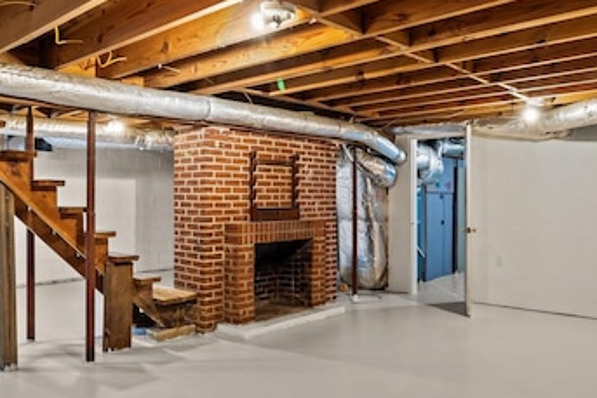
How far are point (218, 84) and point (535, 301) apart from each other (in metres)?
3.86

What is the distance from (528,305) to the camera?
5.56 metres

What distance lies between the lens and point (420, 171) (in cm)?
712

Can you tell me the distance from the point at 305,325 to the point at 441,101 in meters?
2.34

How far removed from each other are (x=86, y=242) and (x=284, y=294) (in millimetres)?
2383

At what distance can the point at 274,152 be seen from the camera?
5234 mm

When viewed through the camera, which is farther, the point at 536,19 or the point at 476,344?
the point at 476,344

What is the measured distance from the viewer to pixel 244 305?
184 inches

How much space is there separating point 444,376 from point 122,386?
199 cm

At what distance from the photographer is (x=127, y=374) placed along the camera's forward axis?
3474 mm

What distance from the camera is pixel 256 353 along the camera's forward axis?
397 cm

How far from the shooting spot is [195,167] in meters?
4.79

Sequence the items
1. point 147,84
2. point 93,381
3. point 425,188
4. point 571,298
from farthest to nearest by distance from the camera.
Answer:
point 425,188, point 571,298, point 147,84, point 93,381

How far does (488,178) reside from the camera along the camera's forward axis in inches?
235

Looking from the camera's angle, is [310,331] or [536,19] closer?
[536,19]

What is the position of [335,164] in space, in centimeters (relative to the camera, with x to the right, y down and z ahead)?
(41, -37, 598)

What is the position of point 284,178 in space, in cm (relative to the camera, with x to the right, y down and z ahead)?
(-13, -19, 536)

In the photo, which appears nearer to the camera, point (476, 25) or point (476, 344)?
point (476, 25)

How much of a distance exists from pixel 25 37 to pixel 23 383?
201 cm

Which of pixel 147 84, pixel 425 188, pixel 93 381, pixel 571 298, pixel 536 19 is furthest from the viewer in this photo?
pixel 425 188

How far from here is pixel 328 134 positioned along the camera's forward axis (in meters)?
5.19

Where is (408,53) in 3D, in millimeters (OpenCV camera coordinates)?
(629, -823, 3153)

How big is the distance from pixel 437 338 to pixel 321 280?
1.54m
